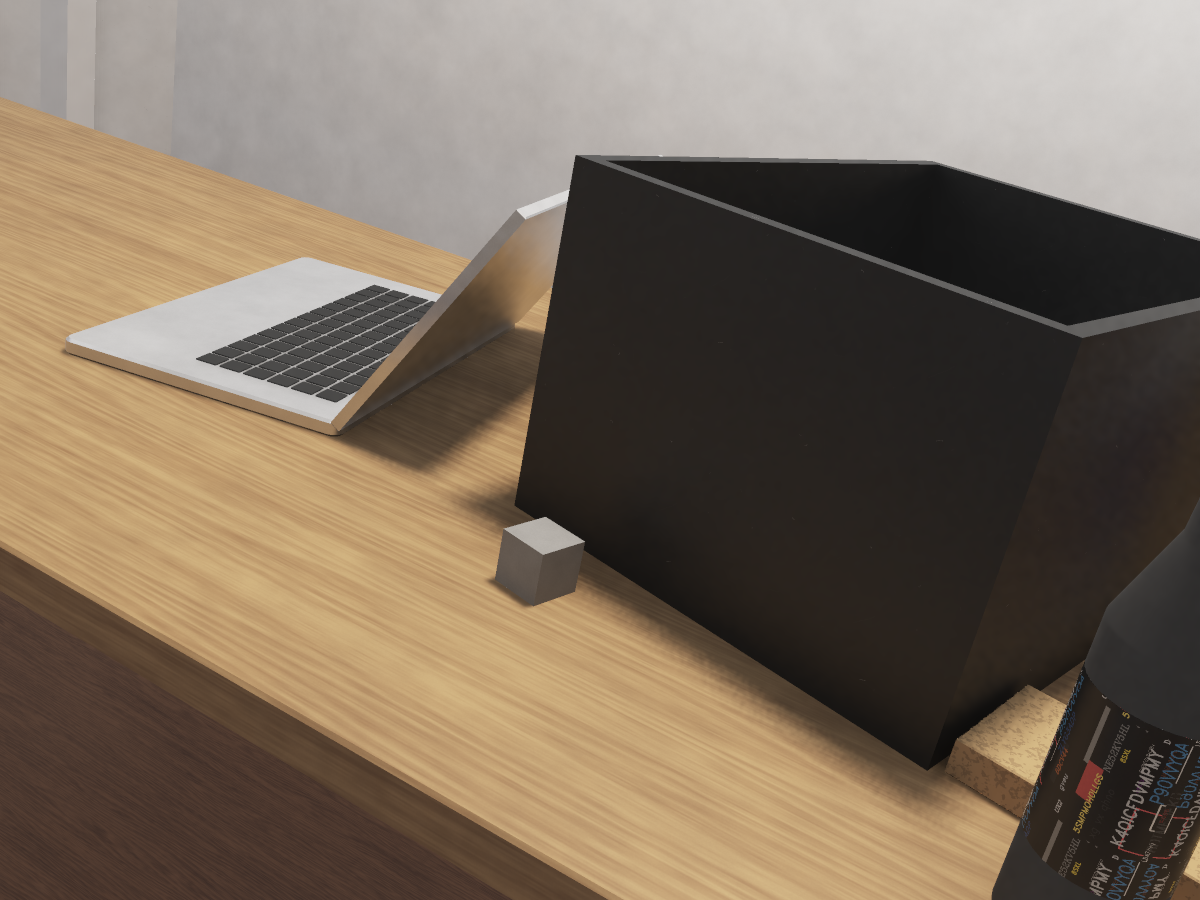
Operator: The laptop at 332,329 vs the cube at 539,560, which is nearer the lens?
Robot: the cube
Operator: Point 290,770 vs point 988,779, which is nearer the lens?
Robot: point 988,779
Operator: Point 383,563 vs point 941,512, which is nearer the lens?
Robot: point 941,512
